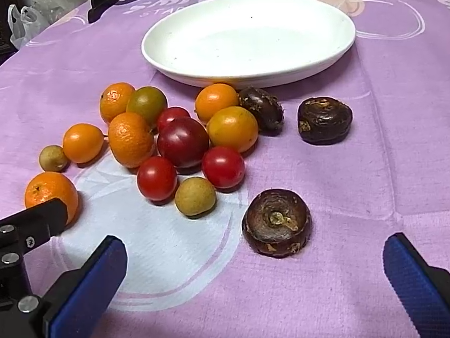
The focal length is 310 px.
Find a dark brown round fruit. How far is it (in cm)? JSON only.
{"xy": [276, 225], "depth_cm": 17.7}
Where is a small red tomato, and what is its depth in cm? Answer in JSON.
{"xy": [223, 164], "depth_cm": 20.9}
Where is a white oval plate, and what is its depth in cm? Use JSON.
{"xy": [251, 39], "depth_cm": 37.9}
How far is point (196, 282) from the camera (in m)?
0.171
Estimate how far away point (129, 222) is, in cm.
20.5
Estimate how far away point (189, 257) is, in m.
0.184
